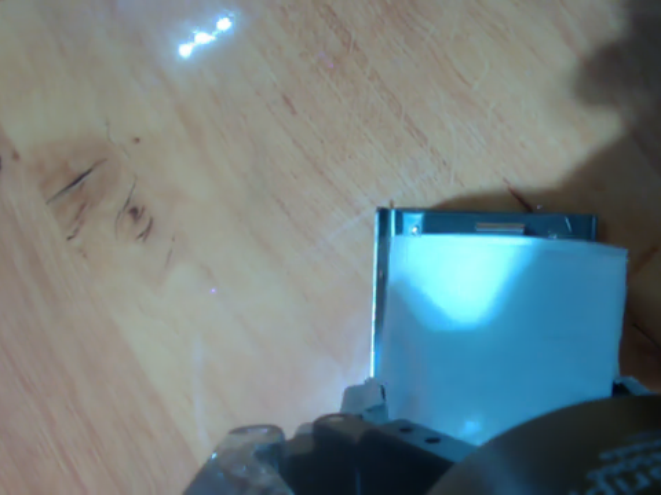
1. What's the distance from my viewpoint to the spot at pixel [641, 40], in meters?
I'd estimate 0.284 meters.
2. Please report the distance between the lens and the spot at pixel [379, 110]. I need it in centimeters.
The depth is 31.4 centimeters.
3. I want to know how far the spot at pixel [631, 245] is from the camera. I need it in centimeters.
Close to 28.4 centimeters.
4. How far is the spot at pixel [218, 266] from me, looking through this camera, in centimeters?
The depth is 33.6 centimeters.
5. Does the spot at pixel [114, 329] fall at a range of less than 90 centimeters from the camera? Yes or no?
yes
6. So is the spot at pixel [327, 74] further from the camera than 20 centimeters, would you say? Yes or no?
yes
